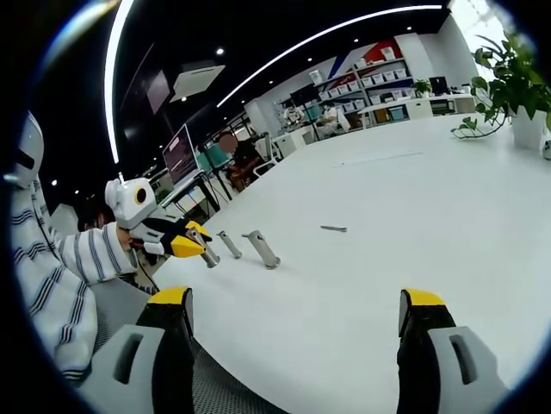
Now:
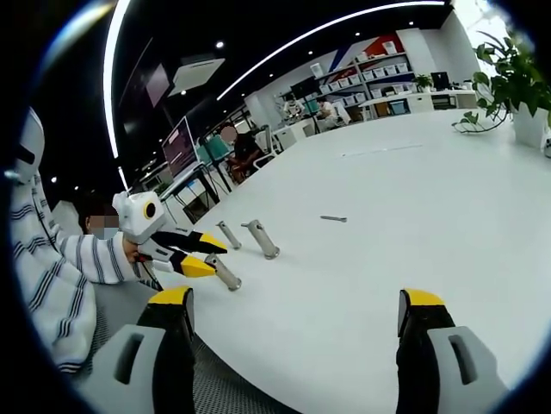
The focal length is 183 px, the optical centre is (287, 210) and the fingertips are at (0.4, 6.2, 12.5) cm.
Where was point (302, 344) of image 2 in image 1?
[301, 350]
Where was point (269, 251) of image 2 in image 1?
[269, 261]
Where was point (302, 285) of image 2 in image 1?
[302, 294]
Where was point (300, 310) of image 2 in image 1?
[299, 319]
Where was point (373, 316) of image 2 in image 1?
[372, 321]
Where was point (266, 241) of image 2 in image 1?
[267, 251]
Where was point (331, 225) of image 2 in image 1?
[330, 234]
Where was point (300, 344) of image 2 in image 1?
[299, 351]
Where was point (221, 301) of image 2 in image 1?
[221, 307]
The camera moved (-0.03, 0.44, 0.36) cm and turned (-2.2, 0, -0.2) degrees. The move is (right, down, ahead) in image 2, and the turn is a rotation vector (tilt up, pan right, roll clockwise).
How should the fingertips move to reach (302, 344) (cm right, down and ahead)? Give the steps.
Match in image 1: (301, 350)
Lens distortion: too large to triangulate
Depth ≈ 14.3 cm
Right of the camera ≈ 1.5 cm
Down from the camera ≈ 13.0 cm
From the fingertips = (right, down, depth) - fingertips = (1.5, 13.0, 14.3) - (0.4, 6.2, 12.5) = (1.1, 6.8, 1.8) cm
Between the fingers? no
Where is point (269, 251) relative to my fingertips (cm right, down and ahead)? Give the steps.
Match in image 1: (269, 261)
Lens distortion: small
Corrected for the turn = (269, 261) rotated by (2.2, 0, 0.2) degrees = (269, 253)
Disparity in y = 253 - 251 = 2 px, too small to triangulate
Depth ≈ 27.7 cm
Right of the camera = (x - centre x) · depth / focal length = (269 - 287) · 27.7 / 183 = -2.7 cm
Down from the camera = (y - centre y) · depth / focal length = (251 - 210) · 27.7 / 183 = 6.2 cm
From the fingertips = (right, down, depth) - fingertips = (-2.7, 6.2, 27.7) - (0.4, 6.2, 12.5) = (-3.1, 0.0, 15.2) cm
Between the fingers? no
